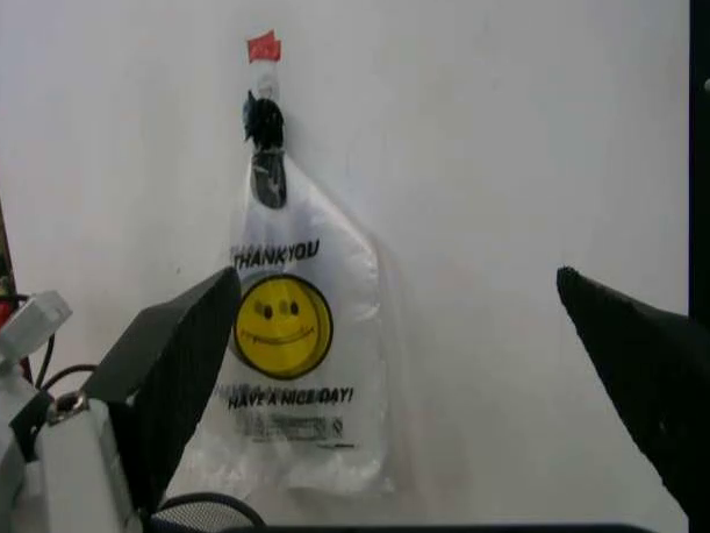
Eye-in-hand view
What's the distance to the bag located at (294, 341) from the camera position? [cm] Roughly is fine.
About 56cm
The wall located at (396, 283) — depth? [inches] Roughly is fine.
About 21in
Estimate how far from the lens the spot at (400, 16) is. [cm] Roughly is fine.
About 49cm
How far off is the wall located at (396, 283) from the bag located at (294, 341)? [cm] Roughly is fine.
About 16cm
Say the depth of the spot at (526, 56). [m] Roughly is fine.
About 0.44m
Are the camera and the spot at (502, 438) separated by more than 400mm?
Yep
